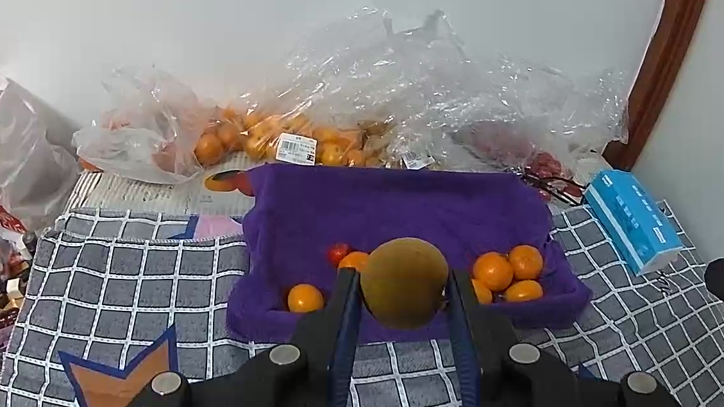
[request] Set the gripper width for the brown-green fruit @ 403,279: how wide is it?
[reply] 0.025 metres.
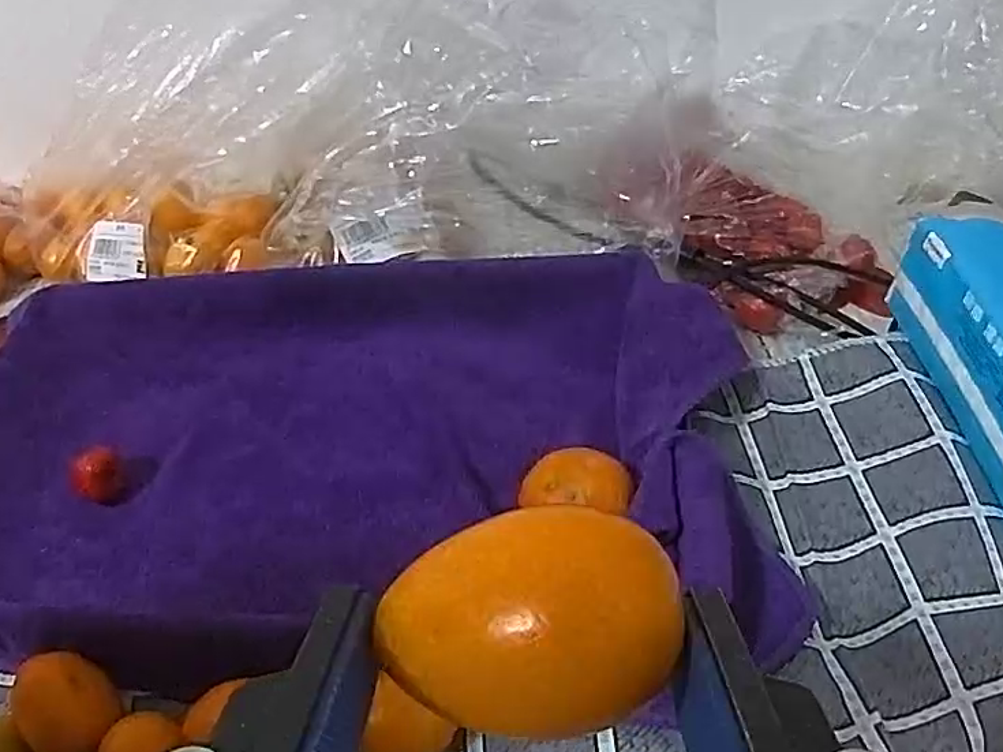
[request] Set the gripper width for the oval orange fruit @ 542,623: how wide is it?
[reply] 0.040 metres.
